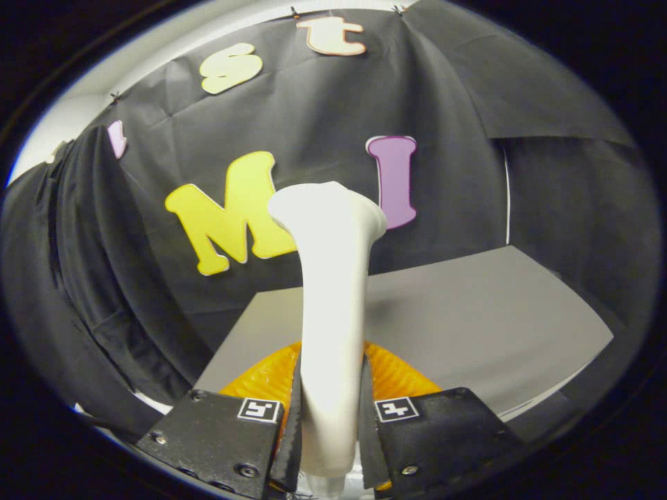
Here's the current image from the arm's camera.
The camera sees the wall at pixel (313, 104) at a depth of 43 centimeters.
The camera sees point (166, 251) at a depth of 56 centimeters.
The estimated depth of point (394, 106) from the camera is 43 centimeters.
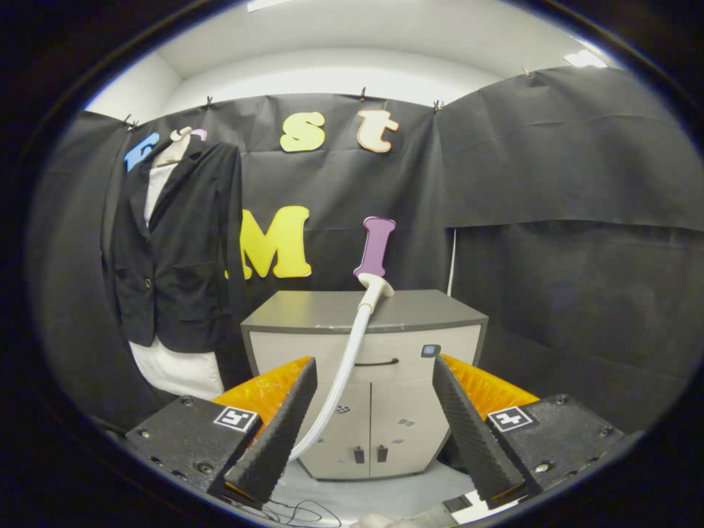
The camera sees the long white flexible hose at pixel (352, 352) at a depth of 36 centimeters.
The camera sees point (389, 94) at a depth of 82 centimeters.
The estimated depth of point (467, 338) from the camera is 45 centimeters.
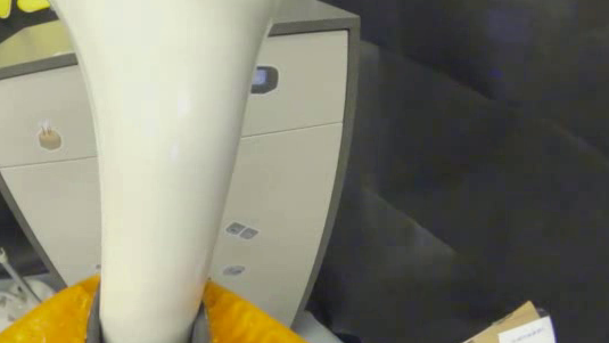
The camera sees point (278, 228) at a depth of 20 centimeters.
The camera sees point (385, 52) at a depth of 31 centimeters.
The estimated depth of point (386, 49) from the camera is 31 centimeters.
